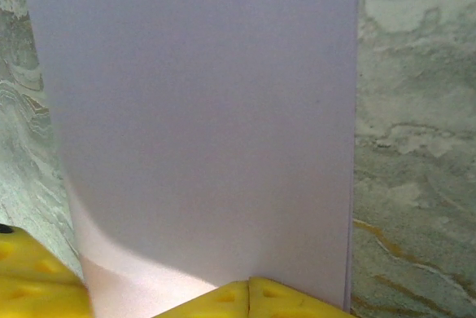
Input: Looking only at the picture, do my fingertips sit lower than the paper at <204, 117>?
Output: Yes.
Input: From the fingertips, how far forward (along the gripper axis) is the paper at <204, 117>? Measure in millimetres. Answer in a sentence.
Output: To be level with the paper at <204, 117>, the gripper must still advance 19 millimetres.
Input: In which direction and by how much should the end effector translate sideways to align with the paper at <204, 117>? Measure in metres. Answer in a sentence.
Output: Centering the tool tip on the paper at <204, 117> calls for a sideways translation of 0.013 metres to the left.
